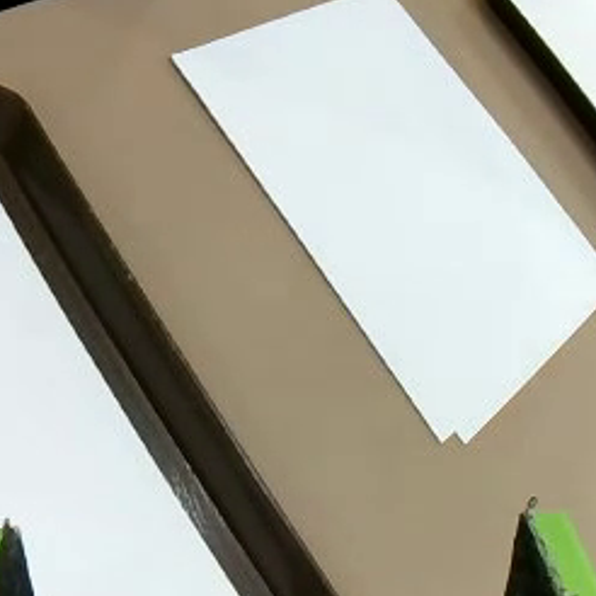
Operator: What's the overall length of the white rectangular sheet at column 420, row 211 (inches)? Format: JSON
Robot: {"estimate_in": 11.8}
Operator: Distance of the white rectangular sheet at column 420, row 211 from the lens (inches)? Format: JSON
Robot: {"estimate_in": 22.7}
